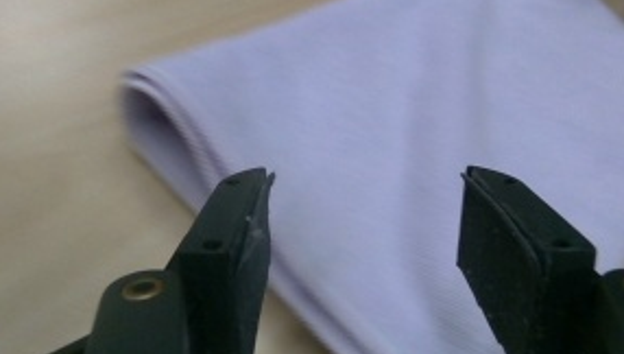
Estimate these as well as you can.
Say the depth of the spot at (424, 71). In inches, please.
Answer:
10.7 in
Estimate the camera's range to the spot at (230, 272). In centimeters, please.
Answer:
7.4 cm
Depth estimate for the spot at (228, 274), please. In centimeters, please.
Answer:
7.3 cm
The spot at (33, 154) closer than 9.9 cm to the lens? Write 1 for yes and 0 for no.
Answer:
0
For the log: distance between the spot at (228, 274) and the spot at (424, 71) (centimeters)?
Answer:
22.7 cm
